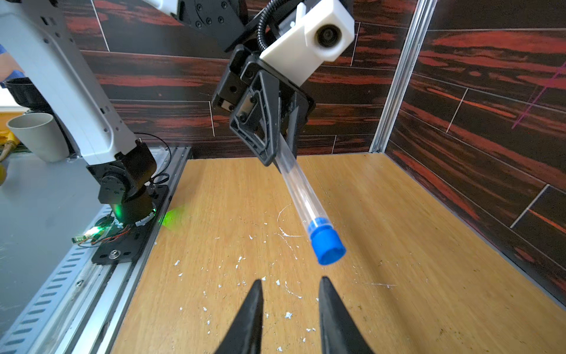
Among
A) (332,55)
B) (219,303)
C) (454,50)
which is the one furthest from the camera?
(454,50)

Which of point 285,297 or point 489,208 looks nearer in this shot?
point 285,297

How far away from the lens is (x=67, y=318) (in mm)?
281

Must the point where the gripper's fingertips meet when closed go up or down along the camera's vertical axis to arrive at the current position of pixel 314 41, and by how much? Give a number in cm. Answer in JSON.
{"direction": "up", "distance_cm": 15.5}

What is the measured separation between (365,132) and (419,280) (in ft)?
1.829

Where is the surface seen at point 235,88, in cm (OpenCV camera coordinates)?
(-5.1, -8.1, 20.0)

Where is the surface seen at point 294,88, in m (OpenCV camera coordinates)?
(0.007, -0.078, 0.192)

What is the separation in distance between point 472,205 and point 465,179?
6.1cm

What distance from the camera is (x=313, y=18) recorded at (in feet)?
0.504

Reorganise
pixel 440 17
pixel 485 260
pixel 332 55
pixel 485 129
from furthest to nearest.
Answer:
1. pixel 440 17
2. pixel 485 129
3. pixel 485 260
4. pixel 332 55

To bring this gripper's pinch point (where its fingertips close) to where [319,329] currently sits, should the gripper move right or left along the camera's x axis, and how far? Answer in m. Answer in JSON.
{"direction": "right", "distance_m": 0.047}

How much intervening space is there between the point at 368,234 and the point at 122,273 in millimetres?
476

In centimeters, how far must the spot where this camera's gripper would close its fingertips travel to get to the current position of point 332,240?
3.2

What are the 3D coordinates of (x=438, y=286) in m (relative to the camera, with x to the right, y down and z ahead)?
(0.273, 0.187, 0.355)

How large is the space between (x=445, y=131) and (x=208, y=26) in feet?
2.047

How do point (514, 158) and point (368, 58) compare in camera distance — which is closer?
point (514, 158)

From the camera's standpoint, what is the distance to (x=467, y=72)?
488mm

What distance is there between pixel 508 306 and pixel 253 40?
1.819 feet

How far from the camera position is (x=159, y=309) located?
0.976 feet

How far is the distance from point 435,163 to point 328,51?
585 millimetres

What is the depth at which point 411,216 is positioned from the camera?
494 millimetres

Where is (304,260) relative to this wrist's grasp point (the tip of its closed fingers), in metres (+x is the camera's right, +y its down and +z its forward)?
(0.034, 0.101, 0.285)

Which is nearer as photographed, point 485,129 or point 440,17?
point 485,129

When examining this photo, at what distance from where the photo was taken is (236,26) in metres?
0.223

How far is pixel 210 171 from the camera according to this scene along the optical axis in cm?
59.6

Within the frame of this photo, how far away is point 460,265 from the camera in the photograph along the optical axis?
1.290ft

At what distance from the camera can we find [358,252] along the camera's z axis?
40.1cm
